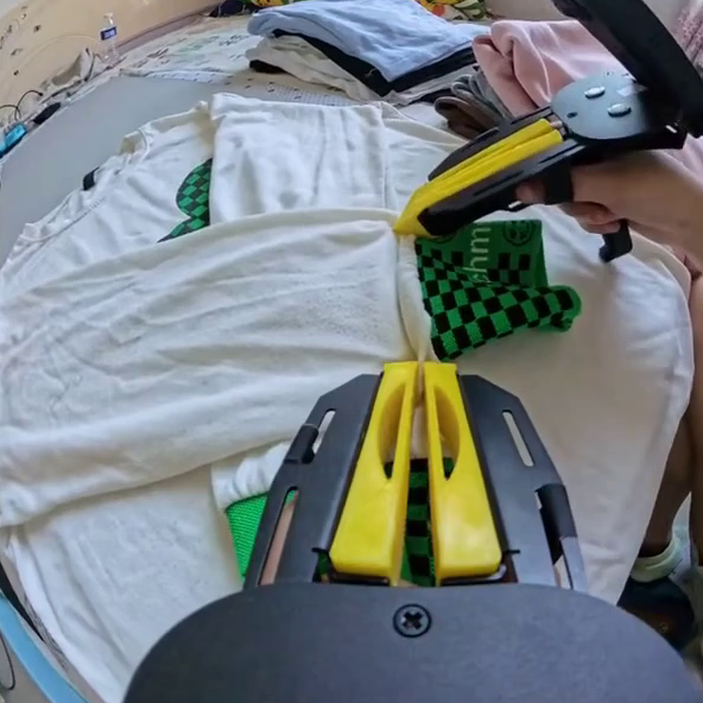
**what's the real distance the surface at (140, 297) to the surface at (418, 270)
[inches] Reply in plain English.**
About 8.5 inches apart.

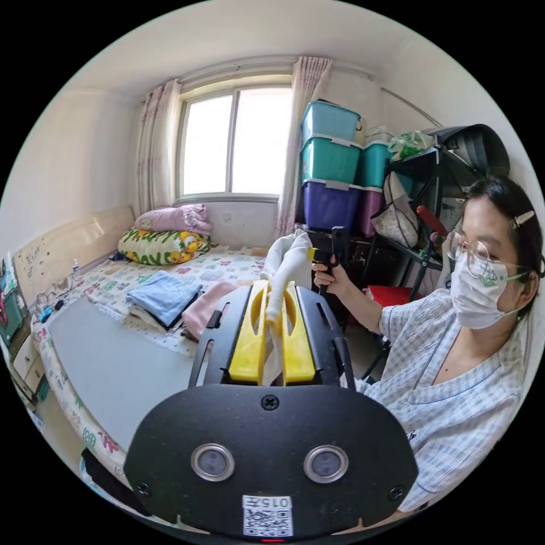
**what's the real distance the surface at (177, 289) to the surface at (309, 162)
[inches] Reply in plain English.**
About 50.0 inches apart.

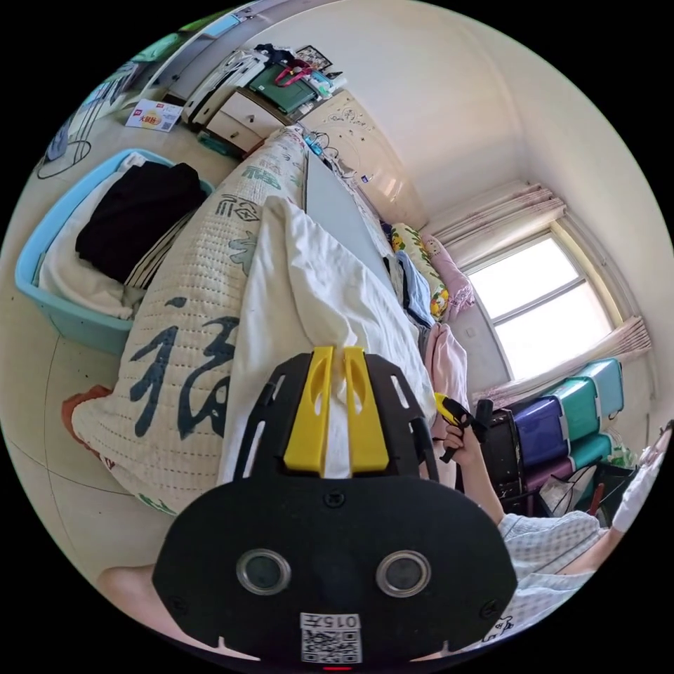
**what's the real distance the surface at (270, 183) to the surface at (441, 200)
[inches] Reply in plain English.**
About 112.4 inches apart.

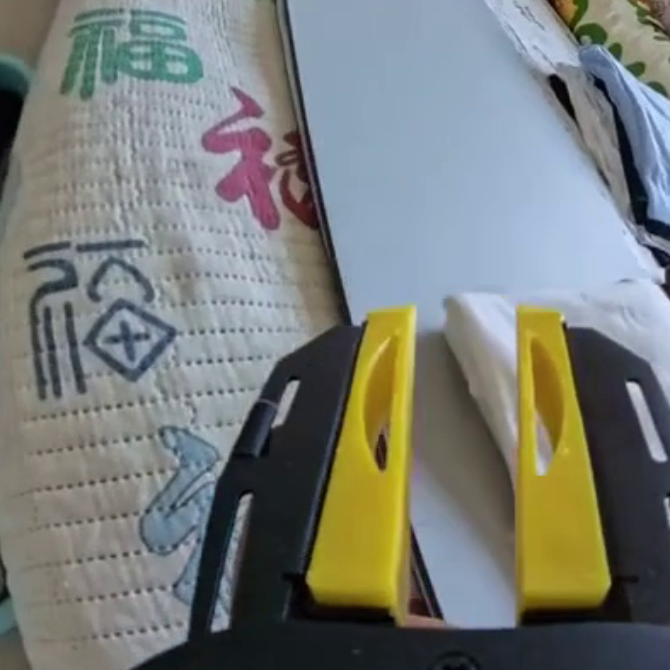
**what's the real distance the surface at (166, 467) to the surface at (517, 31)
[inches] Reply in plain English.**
About 40.1 inches apart.

